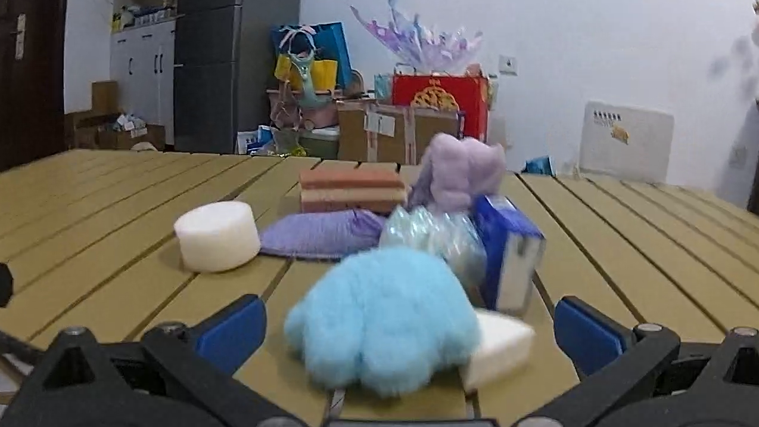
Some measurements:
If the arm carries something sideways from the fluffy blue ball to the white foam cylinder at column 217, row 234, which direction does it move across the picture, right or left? Left.
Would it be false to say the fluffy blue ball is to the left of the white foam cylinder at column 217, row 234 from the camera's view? Yes.
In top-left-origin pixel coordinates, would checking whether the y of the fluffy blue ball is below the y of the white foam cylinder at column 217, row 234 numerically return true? No.
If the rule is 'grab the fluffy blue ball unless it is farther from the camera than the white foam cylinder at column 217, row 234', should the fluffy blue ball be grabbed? Yes.
